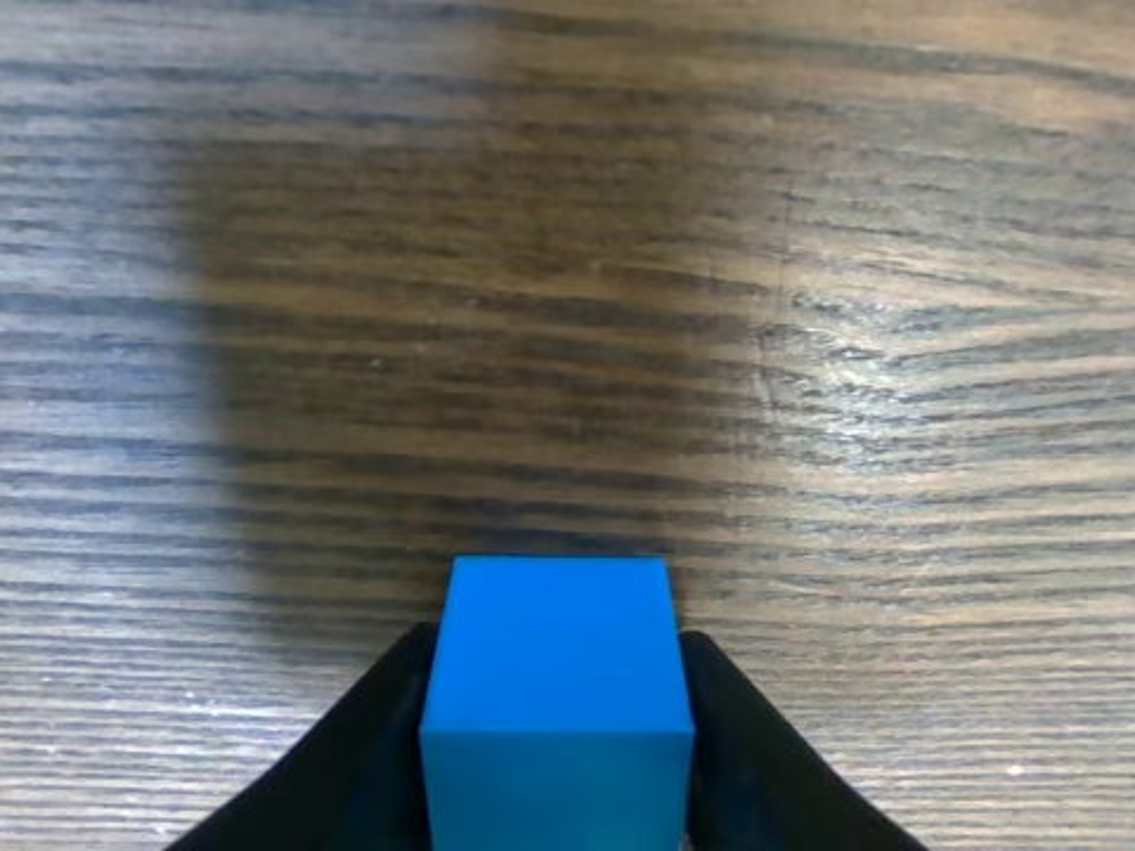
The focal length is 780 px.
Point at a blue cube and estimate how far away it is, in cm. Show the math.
Location: (554, 717)
Endpoints: (426, 703), (686, 703)
Size in the image = 686 - 426 = 260 px
Actual size: about 2.5 cm
Distance = focal length * actual size / size in the image = 780 * 2.5 / 260 = 7.5 cm
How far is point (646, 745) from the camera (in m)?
0.07
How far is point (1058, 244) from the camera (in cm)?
7.7
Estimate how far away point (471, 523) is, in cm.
9.1
